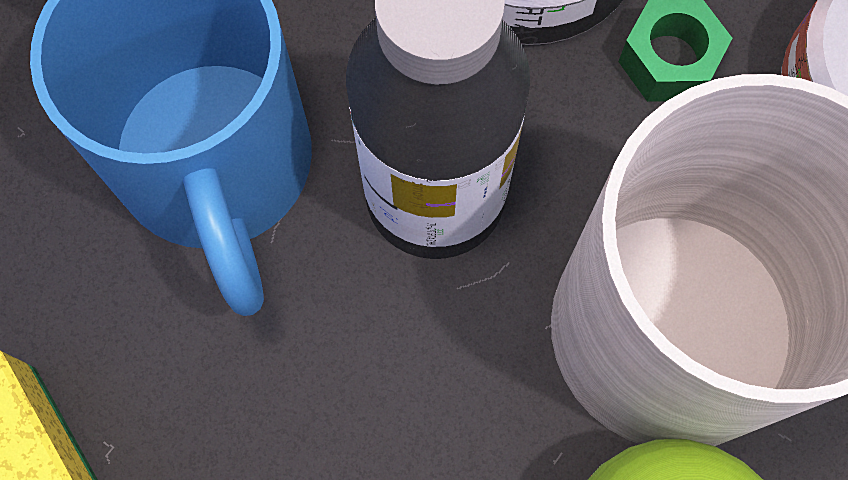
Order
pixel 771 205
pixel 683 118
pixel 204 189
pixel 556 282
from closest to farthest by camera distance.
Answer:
pixel 683 118, pixel 204 189, pixel 771 205, pixel 556 282

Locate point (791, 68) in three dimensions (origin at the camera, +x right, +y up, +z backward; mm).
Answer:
(127, 59, -366)

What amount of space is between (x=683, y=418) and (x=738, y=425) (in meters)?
0.014

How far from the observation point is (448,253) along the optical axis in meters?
0.358

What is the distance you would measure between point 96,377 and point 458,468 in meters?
0.124

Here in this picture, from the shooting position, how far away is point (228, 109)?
1.230 feet

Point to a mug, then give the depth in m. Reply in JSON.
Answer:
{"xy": [179, 102], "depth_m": 0.376}

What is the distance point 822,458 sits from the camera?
1.125 ft

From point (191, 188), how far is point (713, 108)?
5.63 inches

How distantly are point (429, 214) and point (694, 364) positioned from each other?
103 millimetres

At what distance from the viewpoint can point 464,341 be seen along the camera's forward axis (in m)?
0.354

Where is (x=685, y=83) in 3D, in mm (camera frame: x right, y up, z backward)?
(90, 54, -365)

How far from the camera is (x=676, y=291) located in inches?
13.97

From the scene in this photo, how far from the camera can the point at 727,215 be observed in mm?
348

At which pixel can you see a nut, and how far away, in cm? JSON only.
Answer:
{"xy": [682, 26], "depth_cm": 37.9}

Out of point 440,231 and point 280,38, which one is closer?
point 280,38

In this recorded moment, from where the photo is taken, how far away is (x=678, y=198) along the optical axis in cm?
34.3

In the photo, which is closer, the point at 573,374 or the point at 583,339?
the point at 583,339

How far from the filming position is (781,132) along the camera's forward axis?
0.931ft
